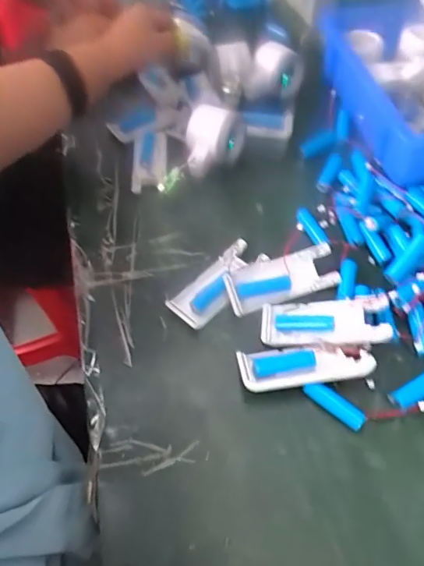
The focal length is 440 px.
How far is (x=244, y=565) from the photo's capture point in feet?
0.970

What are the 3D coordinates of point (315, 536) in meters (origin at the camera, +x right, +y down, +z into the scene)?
(0.071, 0.174, 0.301)

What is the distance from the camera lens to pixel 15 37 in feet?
2.710

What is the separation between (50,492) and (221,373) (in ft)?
0.505

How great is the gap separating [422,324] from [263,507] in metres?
0.195

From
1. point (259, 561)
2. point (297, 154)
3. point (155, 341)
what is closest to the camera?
point (259, 561)

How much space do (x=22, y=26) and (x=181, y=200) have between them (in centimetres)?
59.7

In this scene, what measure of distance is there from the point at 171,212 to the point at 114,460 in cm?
26.0

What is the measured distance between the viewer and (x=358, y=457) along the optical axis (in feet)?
1.076

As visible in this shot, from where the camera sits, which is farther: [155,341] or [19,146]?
[19,146]

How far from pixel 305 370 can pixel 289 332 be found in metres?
0.040

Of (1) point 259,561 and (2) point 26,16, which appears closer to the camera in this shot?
(1) point 259,561

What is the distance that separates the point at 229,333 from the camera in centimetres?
39.2

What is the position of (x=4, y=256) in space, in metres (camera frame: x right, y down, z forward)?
(-0.278, -0.035, 0.587)

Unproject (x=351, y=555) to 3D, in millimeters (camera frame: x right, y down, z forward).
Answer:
(93, 182, 293)

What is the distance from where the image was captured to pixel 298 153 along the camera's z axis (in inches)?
20.76

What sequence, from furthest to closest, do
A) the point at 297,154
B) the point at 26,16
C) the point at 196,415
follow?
the point at 26,16
the point at 297,154
the point at 196,415

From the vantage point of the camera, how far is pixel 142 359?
0.387 meters

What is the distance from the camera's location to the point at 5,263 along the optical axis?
0.590 meters

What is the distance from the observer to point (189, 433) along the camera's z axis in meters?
0.345

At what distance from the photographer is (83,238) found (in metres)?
0.476

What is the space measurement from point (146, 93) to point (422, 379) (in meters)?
0.505

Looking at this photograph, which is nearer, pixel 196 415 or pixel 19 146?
pixel 196 415
